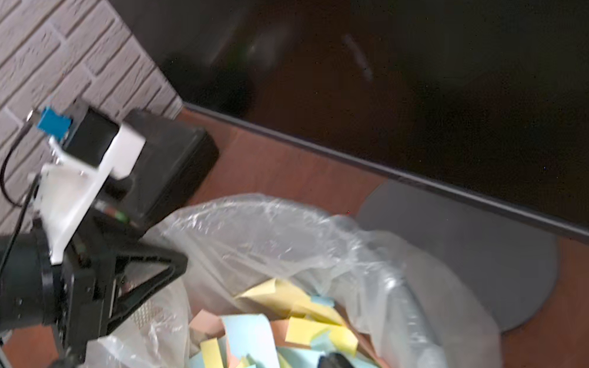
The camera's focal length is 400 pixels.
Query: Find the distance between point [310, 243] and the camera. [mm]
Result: 284 millimeters.
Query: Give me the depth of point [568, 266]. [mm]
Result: 471 millimeters.
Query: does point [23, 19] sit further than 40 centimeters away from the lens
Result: Yes.
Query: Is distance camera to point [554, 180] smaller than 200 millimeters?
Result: No.
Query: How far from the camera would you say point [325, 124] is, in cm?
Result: 36.7 centimeters.
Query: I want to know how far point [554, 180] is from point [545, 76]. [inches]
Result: 3.2 inches.
